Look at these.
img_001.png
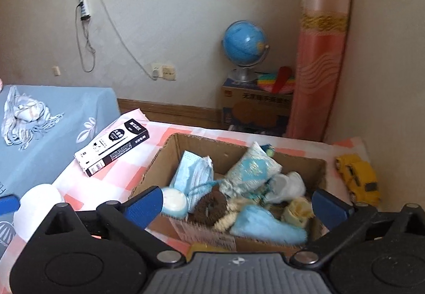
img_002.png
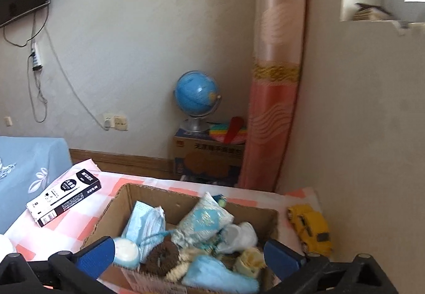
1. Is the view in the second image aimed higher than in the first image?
yes
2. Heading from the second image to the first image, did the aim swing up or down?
down
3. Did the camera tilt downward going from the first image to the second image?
no
